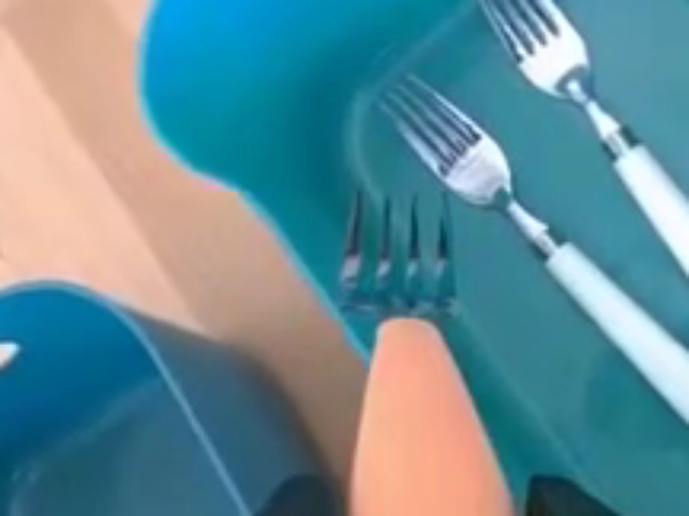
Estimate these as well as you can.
The surface at 87,186 from the surface at 78,390, distance? No need to be exact. -> Roughly 0.10 metres
which is deeper the surface at 566,148 or the surface at 110,307 -> The surface at 566,148
What's the 3D distance the surface at 566,148 to the surface at 110,307? No need to be exact. -> Roughly 0.18 metres
Does the camera see the surface at 489,504 from a shorter distance than the surface at 671,447? -> Yes
Tell me the distance between the surface at 489,504 and the surface at 671,447. No need to be exact. -> Roughly 0.30 metres
